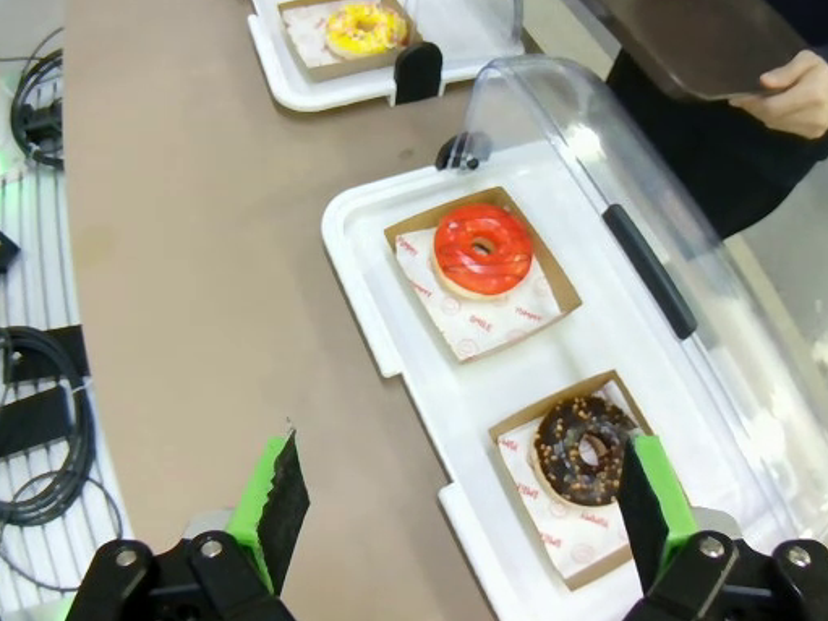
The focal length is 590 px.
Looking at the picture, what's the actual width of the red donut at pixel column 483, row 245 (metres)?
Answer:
around 0.09m
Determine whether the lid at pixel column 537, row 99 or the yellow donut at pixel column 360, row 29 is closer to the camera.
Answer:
the lid
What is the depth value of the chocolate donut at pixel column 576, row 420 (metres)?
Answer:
around 0.46m
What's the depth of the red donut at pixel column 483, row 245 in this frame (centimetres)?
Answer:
around 52cm
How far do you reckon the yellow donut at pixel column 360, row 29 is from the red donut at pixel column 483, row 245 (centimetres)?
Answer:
around 32cm
